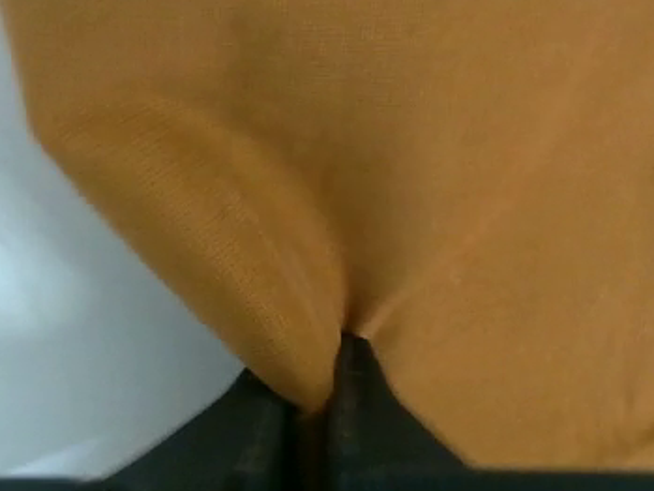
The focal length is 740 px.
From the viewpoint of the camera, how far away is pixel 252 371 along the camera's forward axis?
12.2 centimetres

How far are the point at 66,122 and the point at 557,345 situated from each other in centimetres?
12.0

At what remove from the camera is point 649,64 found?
6.19 inches

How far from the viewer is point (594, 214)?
0.539ft

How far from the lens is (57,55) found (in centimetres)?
11.2

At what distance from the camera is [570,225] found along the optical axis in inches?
6.39

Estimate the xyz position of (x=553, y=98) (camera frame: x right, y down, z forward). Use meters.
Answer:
(0.046, -0.030, 0.148)

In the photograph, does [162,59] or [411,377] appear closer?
[162,59]

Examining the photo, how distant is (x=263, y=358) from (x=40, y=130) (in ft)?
0.166

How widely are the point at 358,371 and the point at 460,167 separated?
0.047 meters

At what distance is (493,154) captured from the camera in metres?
0.145

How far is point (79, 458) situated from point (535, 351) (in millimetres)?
103

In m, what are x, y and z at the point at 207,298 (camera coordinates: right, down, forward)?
(-0.021, 0.009, 0.125)

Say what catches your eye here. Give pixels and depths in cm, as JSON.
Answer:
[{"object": "trousers", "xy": [527, 94], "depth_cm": 14.4}]

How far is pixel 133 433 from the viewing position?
0.141 meters

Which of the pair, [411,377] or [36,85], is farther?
[411,377]

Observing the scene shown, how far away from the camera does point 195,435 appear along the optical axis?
0.303 feet

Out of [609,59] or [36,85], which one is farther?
[609,59]
